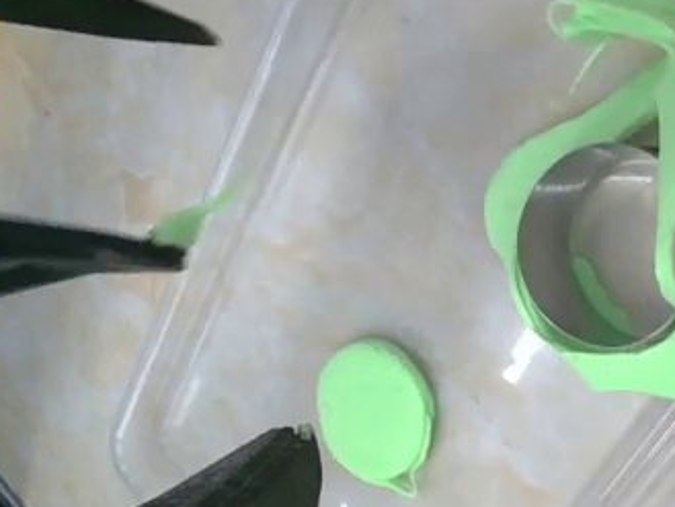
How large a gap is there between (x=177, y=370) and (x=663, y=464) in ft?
0.933

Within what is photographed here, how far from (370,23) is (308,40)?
1.48 inches

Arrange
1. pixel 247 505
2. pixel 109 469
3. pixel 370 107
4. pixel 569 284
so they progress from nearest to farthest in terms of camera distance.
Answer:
pixel 247 505, pixel 569 284, pixel 370 107, pixel 109 469

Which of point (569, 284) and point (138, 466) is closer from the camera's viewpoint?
point (569, 284)

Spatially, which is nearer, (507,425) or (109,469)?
(507,425)

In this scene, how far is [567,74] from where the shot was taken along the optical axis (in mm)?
328

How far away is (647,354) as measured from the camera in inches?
10.64

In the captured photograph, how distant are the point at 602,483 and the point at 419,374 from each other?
93mm

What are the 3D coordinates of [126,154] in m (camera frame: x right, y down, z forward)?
(-0.109, -0.052, 0.523)

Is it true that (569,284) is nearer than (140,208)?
Yes

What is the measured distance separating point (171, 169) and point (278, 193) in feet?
0.266

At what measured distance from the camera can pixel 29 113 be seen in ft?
1.929

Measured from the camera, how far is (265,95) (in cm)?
44.3

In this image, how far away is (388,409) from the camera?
15.29 inches

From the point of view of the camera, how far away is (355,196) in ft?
1.332

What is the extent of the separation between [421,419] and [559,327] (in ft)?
0.315

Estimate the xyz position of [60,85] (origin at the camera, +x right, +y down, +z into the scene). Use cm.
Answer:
(-15.2, -9.4, 56.3)

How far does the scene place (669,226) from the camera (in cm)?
25.0

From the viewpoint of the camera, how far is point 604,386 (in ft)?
0.973

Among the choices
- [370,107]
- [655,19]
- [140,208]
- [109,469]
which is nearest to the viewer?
[655,19]

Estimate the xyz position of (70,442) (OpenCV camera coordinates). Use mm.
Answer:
(-158, 117, 586)

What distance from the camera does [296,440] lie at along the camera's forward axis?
0.459 ft

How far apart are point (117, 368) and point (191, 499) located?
0.449 m
